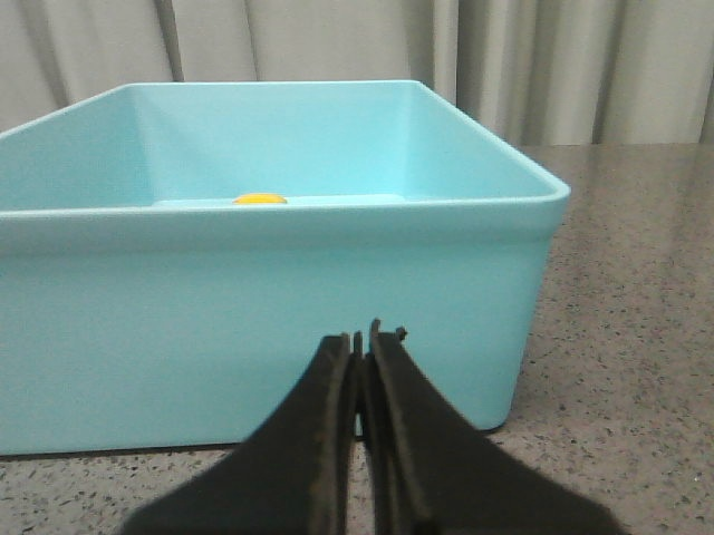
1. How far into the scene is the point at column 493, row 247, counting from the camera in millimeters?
182 millimeters.
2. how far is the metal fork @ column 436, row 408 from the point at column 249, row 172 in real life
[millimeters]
Metal fork not visible.
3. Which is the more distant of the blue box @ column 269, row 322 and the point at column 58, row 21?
The point at column 58, row 21.
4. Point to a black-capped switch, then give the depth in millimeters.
Black-capped switch not found.
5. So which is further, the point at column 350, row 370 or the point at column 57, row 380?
The point at column 57, row 380.
